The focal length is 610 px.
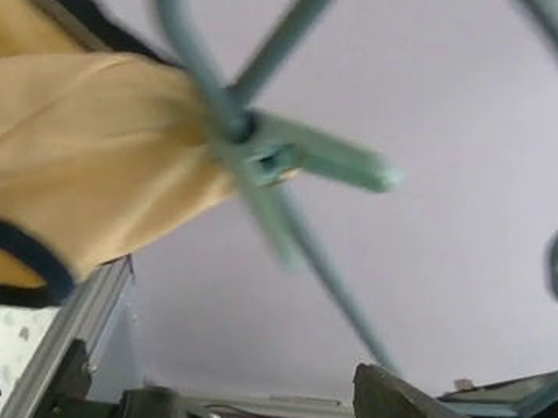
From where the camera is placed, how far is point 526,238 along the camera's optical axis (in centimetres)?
74.0

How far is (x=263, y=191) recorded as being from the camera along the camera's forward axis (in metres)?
0.150

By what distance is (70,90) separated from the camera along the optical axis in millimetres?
138

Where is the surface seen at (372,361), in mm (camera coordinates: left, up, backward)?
(-132, -218, -868)

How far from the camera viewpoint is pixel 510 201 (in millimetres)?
717

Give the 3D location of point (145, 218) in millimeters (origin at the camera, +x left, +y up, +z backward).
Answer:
(35, -2, -157)

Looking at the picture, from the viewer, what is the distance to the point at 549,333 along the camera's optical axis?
0.805 meters

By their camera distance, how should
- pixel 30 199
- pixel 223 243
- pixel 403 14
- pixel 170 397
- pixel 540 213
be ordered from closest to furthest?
pixel 30 199, pixel 170 397, pixel 403 14, pixel 540 213, pixel 223 243

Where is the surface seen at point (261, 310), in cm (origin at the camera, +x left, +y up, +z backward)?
(2.4, -14.1, -83.5)

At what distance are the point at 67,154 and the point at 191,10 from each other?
53.9cm

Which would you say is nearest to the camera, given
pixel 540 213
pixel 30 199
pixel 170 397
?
pixel 30 199

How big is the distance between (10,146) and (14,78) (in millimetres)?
15

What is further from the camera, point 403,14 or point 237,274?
point 237,274

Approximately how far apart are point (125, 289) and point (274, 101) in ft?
1.049

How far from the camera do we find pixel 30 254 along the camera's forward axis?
0.463 feet

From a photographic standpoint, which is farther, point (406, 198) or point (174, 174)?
point (406, 198)

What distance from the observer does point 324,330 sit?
84.3cm

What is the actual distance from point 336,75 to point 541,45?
0.645ft

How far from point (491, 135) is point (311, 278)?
10.81 inches

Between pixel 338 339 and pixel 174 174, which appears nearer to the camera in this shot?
pixel 174 174

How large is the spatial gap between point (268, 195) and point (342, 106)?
0.546m

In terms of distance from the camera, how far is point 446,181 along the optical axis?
714 mm

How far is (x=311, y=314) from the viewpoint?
0.831 meters
